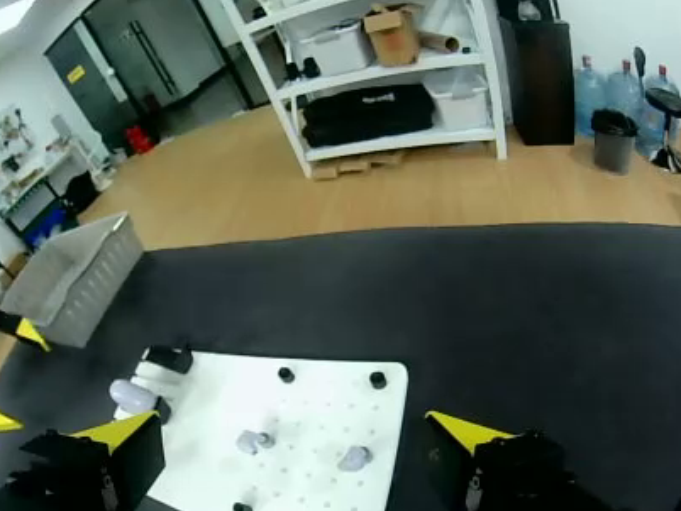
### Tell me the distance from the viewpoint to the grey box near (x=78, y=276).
About 1.4 feet.

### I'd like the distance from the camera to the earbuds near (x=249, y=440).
About 0.8 feet.

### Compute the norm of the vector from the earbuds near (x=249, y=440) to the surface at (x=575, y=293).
About 1.0 feet.

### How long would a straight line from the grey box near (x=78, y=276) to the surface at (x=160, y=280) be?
About 0.4 feet.

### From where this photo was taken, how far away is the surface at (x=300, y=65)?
About 6.0 feet.

